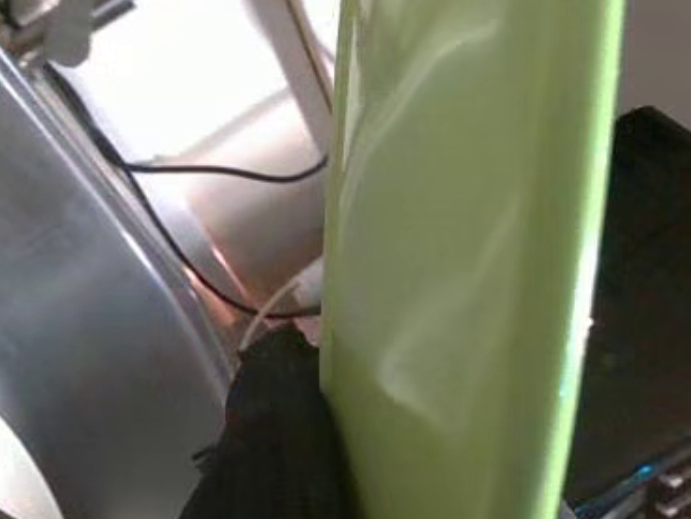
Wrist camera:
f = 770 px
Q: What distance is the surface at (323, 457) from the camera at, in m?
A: About 0.069 m from the camera.
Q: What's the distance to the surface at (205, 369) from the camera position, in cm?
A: It's about 58.6 cm away.
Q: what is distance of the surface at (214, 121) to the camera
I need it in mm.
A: Depth: 692 mm.
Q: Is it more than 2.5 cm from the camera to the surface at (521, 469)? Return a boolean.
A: True
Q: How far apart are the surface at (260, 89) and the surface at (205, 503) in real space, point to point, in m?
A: I'd say 0.652 m.
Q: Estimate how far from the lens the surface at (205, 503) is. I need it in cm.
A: 6.6 cm.
